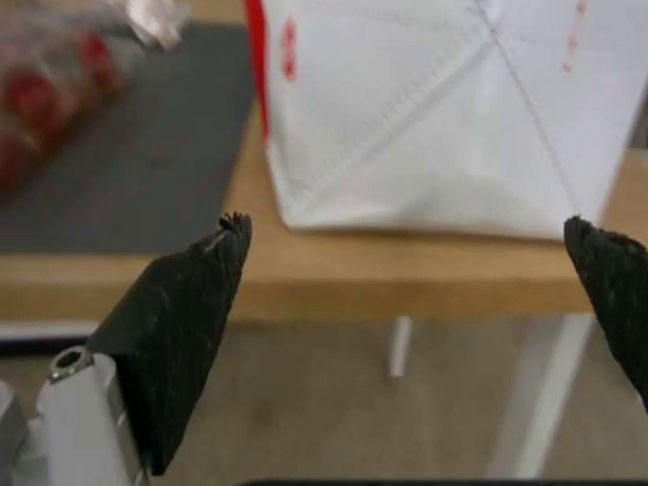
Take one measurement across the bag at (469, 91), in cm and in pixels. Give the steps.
Real span ≈ 22.8 cm
Edge pixels: (259, 91), (644, 91)
Span in pixels = 644 − 259 = 385 px
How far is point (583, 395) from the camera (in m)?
1.115
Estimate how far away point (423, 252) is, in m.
0.247
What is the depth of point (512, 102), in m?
0.209
